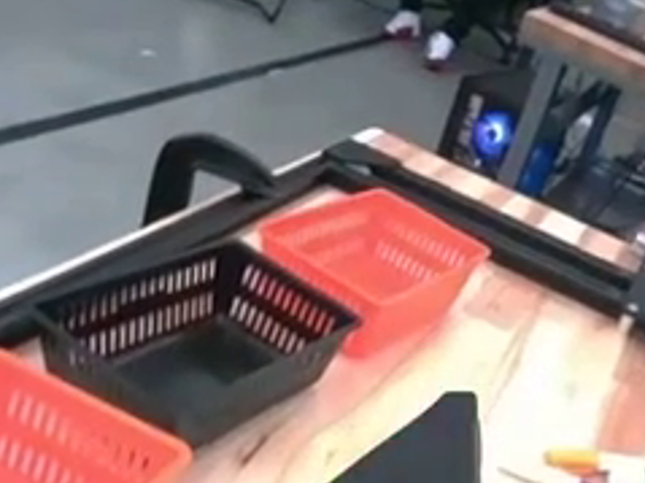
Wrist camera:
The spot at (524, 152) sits 2162 millimetres from the camera.
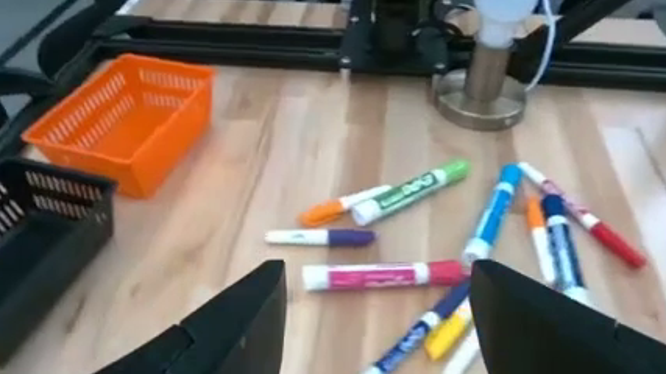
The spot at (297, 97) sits 569 millimetres from the camera.
